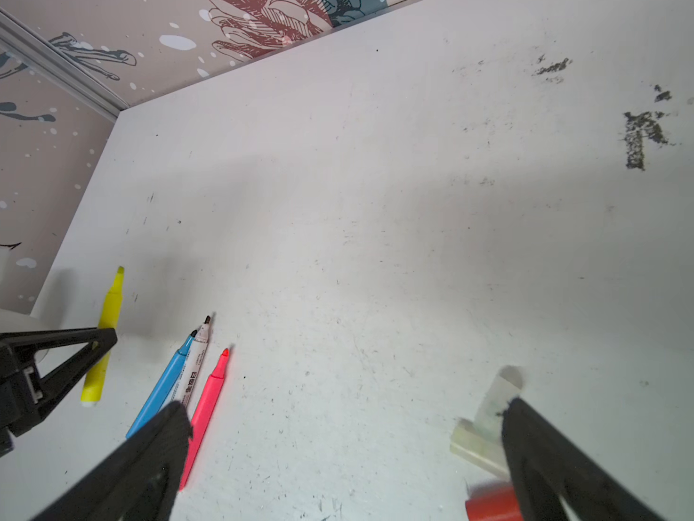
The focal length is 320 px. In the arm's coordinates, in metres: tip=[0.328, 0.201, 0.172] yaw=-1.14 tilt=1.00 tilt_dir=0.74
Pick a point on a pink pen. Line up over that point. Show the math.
Pink pen: at (217, 378)
Going straight down, the gripper lands at: (443, 412)
Error right in the image ≈ -0.212 m
Error up in the image ≈ 0.026 m
Image right, in the arm's axes = (cos(yaw), sin(yaw)) = (cos(-1.14), sin(-1.14)) = (0.418, -0.909)
Image up, in the arm's axes = (-sin(yaw), cos(yaw)) = (0.909, 0.418)
Move = error right × image right + error up × image up = -0.212 × (0.418, -0.909) + 0.026 × (0.909, 0.418) = (-0.065, 0.204) m
Goal = tip + move = (0.328, 0.201) + (-0.065, 0.204) = (0.263, 0.405) m
Distance to move = √((-0.065)² + 0.204²) = 0.214 m
Already lined up (within 0.02 m)? 0.214 ≥ 0.02, so no
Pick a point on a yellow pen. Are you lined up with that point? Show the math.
Yellow pen: at (94, 380)
Going straight down, the gripper lands at: (443, 412)
Error right in the image ≈ -0.307 m
Error up in the image ≈ 0.022 m
Image right, in the arm's axes = (cos(yaw), sin(yaw)) = (cos(-1.14), sin(-1.14)) = (0.418, -0.909)
Image up, in the arm's axes = (-sin(yaw), cos(yaw)) = (0.909, 0.418)
Move = error right × image right + error up × image up = -0.307 × (0.418, -0.909) + 0.022 × (0.909, 0.418) = (-0.108, 0.288) m
Goal = tip + move = (0.328, 0.201) + (-0.108, 0.288) = (0.220, 0.489) m
Distance to move = √((-0.108)² + 0.288²) = 0.308 m
Lined up (within 0.02 m)? 0.308 ≥ 0.02, so no
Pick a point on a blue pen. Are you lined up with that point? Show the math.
Blue pen: at (176, 364)
Going straight down, the gripper lands at: (443, 412)
Error right in the image ≈ -0.272 m
Error up in the image ≈ 0.039 m
Image right, in the arm's axes = (cos(yaw), sin(yaw)) = (cos(-1.14), sin(-1.14)) = (0.418, -0.909)
Image up, in the arm's axes = (-sin(yaw), cos(yaw)) = (0.909, 0.418)
Move = error right × image right + error up × image up = -0.272 × (0.418, -0.909) + 0.039 × (0.909, 0.418) = (-0.078, 0.264) m
Goal = tip + move = (0.328, 0.201) + (-0.078, 0.264) = (0.250, 0.465) m
Distance to move = √((-0.078)² + 0.264²) = 0.275 m
Lined up (within 0.02 m)? 0.275 ≥ 0.02, so no
